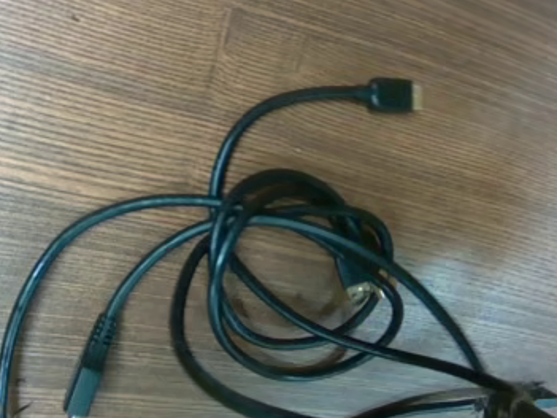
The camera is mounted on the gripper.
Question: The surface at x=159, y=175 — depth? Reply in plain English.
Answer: The surface at x=159, y=175 is at a depth of 9 inches.

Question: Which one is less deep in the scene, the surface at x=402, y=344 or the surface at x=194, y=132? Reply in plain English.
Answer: Checking the surface at x=402, y=344 against the surface at x=194, y=132, the one with less depth is the surface at x=194, y=132.

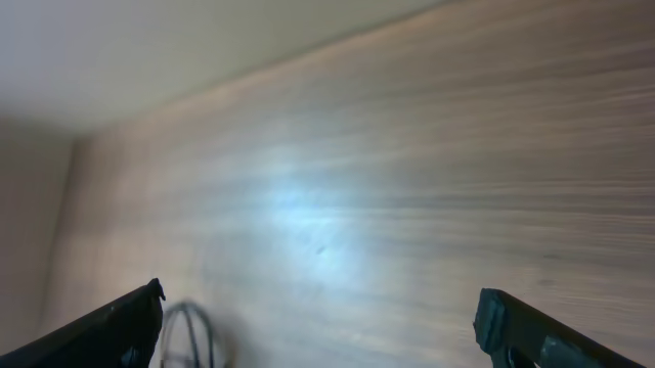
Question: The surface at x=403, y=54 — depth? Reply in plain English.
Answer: The surface at x=403, y=54 is at a depth of 15 inches.

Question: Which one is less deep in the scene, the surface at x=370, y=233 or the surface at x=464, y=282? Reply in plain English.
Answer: Checking the surface at x=370, y=233 against the surface at x=464, y=282, the one with less depth is the surface at x=464, y=282.

